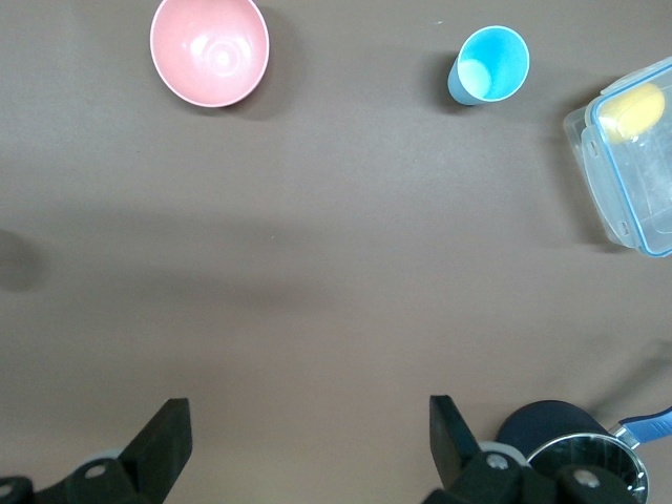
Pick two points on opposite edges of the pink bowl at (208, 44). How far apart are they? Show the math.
Actual span ≈ 13.1 cm
Opposite edges: (151, 53), (268, 53)
Span in pixels = 268 - 151 = 117 px
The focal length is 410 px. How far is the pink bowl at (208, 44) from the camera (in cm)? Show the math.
Distance from the camera = focal length · actual span / span in pixels = 410 · 13.1 / 117 = 45.9 cm
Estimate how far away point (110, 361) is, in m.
0.583
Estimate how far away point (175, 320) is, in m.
0.571
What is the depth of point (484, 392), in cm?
58.9
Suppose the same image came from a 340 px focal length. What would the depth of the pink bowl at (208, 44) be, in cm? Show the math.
Distance from the camera = focal length · actual span / span in pixels = 340 · 13.1 / 117 = 38.1 cm
